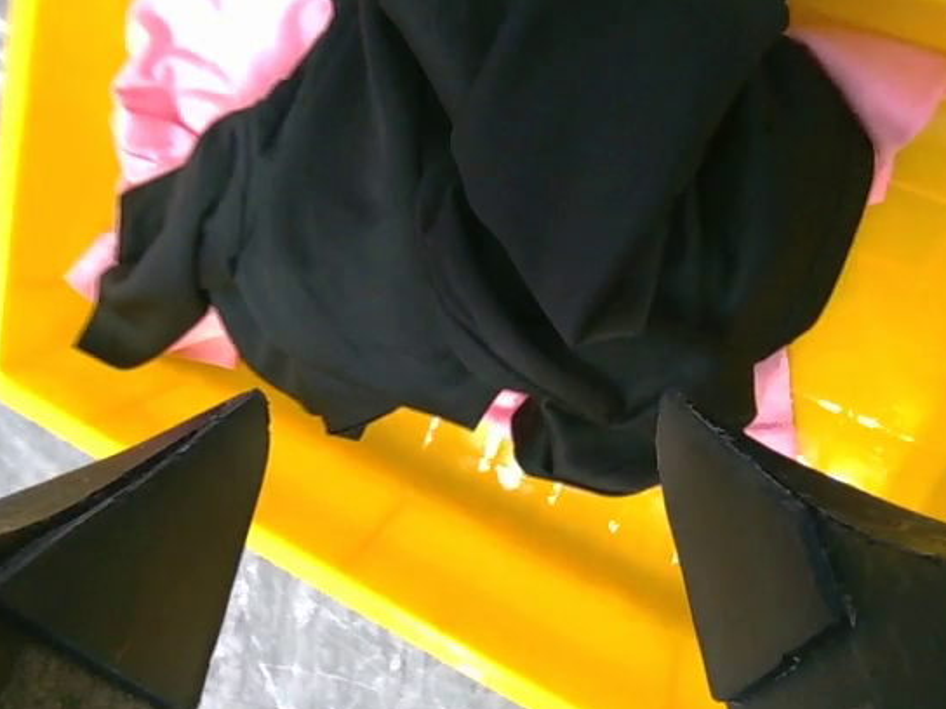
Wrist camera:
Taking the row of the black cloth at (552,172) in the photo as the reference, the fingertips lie below it.
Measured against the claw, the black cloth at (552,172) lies right.
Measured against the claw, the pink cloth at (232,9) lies left.
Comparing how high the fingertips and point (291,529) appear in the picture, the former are higher.
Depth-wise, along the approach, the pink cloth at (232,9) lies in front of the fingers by 177 mm.
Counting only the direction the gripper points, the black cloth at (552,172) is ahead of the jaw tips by 49 mm.
